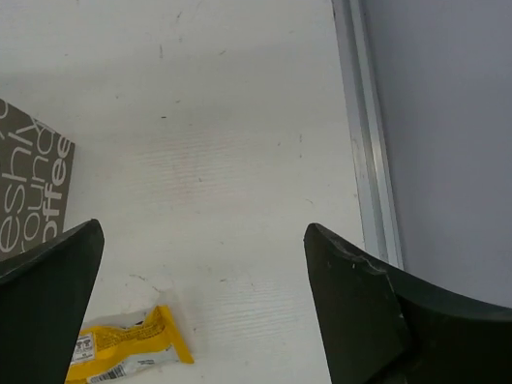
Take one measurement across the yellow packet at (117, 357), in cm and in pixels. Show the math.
Physical span ~ 5.0 cm
Endpoints: (107, 325), (123, 376)
Span in the image = sqrt((123 - 107)**2 + (376 - 325)**2) = 53 px
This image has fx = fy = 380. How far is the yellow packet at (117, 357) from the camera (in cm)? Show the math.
Distance = focal length * physical span / span in the image = 380 * 5.0 / 53 = 35.8 cm
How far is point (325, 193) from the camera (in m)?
0.391
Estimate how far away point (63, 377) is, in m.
0.114
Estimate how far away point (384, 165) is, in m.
0.411
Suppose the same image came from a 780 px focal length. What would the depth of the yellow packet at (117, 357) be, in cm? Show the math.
Distance = focal length * physical span / span in the image = 780 * 5.0 / 53 = 73.6 cm
